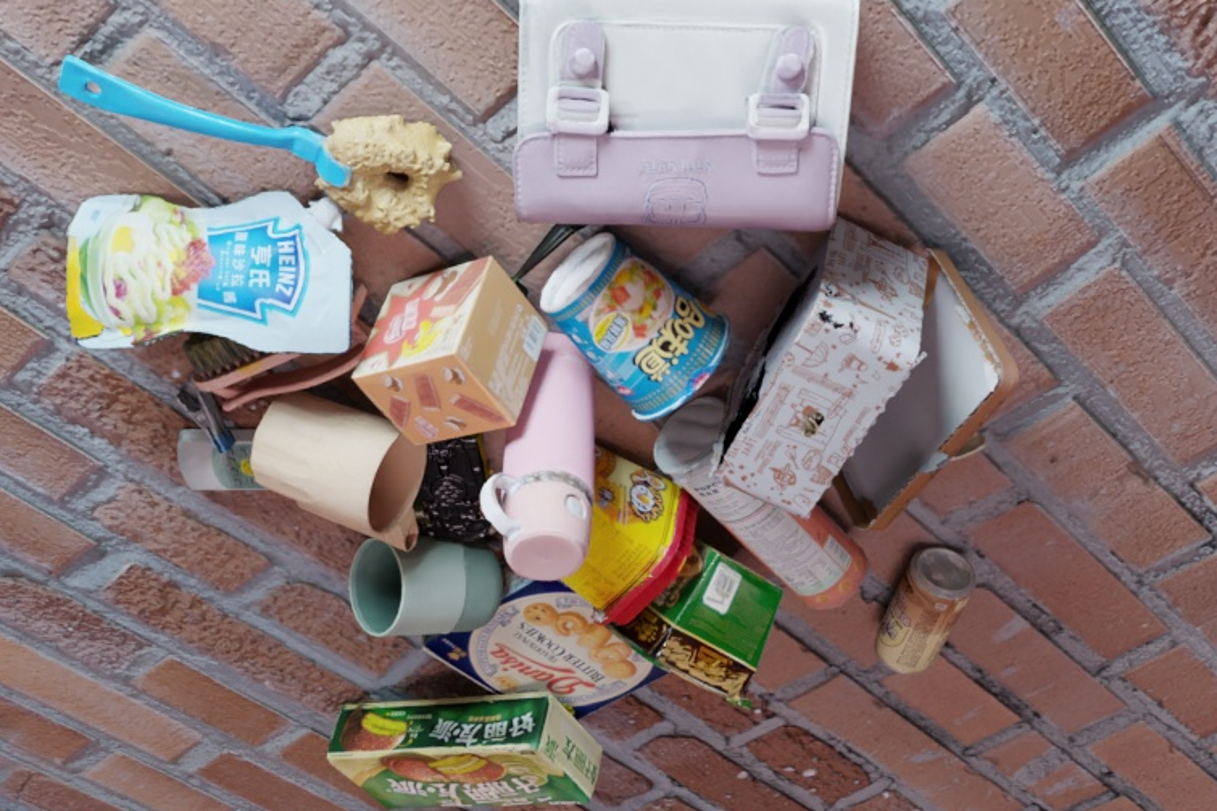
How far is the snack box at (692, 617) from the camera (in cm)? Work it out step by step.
Endpoints: (620, 626), (751, 700)
Real size ≈ 12.5 cm
Size in pixels = √((751 − 620)² + (700 − 626)²) = 150 px
Focal length ≈ 1480 px
Depth = focal length × real size ÷ size in pixels = 1480 × 12.5 ÷ 150 = 123.3 cm
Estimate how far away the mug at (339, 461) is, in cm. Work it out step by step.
Endpoints: (256, 428), (416, 494)
Real size ≈ 13.1 cm
Size in pixels = √((416 − 256)² + (494 − 428)²) = 173 px
Depth = focal length × real size ÷ size in pixels = 1480 × 13.1 ÷ 173 = 112.1 cm
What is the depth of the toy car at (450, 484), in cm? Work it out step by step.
Endpoints: (466, 436), (466, 545)
Real size ≈ 8.6 cm
Size in pixels = 545 − 436 = 109 px
Depth = focal length × real size ÷ size in pixels = 1480 × 8.6 ÷ 109 = 116.8 cm
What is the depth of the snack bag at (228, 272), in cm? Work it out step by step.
Endpoints: (67, 272), (352, 272)
Real size ≈ 19.3 cm
Size in pixels = 352 − 67 = 285 px
Depth = focal length × real size ÷ size in pixels = 1480 × 19.3 ÷ 285 = 100.2 cm
